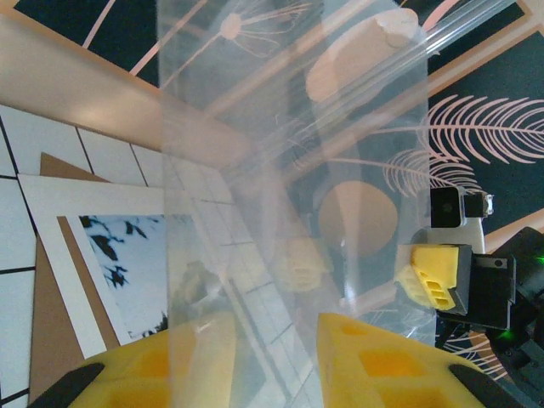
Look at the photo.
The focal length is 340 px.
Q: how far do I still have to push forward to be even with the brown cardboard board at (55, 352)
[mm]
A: 132 mm.
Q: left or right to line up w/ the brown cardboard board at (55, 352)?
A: Left.
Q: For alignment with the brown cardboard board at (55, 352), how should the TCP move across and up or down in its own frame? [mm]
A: Left: 188 mm, down: 170 mm.
